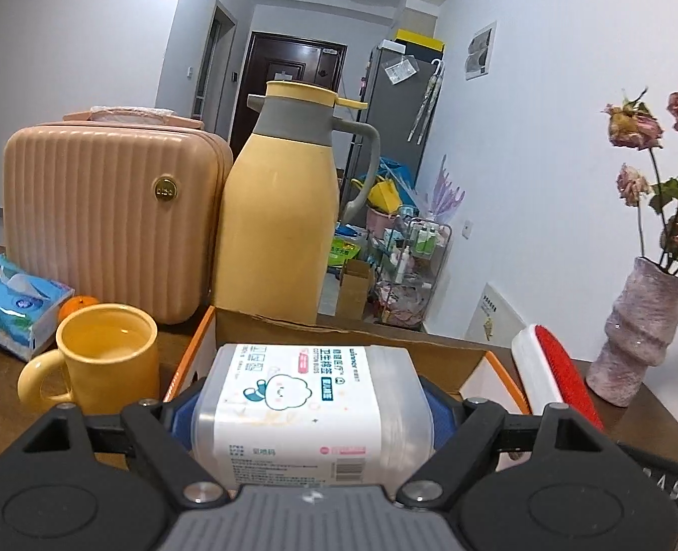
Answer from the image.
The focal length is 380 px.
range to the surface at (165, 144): 34.0 centimetres
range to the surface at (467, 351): 42.1 centimetres
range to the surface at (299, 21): 377.9 centimetres
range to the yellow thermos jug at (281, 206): 38.3 centimetres
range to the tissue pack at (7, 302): 27.8 centimetres
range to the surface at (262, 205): 38.0 centimetres
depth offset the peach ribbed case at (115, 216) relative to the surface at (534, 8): -86.4 centimetres
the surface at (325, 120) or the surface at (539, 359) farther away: The surface at (325, 120)
